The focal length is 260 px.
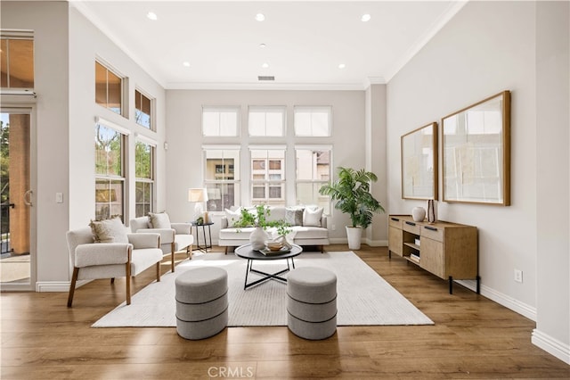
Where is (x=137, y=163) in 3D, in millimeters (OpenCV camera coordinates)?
(-2740, -488, 4879)

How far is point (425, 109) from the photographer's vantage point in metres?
4.18

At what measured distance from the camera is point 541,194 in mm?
2016

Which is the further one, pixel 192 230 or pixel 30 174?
pixel 192 230

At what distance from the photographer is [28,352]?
1994mm

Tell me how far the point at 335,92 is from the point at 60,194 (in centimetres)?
537

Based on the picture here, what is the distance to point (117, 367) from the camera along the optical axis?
71.8 inches

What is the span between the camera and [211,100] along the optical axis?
5.98 meters

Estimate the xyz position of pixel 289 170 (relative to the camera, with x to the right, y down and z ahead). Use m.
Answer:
(0.11, -0.44, 6.04)

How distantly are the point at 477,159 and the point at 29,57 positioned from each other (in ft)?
18.3

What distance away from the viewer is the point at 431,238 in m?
3.27

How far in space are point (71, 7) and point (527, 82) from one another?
16.8 feet

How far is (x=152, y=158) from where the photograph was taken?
552cm

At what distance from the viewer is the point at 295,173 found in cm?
604

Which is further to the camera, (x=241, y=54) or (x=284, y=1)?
(x=241, y=54)

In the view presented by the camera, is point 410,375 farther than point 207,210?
No

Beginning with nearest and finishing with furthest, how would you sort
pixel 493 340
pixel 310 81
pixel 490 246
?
pixel 493 340 < pixel 490 246 < pixel 310 81

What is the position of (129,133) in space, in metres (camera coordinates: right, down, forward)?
(-2.67, -0.97, 4.51)

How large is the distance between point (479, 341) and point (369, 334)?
87 cm

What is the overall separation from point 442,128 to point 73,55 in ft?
16.2

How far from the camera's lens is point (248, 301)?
2.86m

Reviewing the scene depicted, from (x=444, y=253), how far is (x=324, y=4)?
340cm

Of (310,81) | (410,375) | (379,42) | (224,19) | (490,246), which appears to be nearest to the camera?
(410,375)
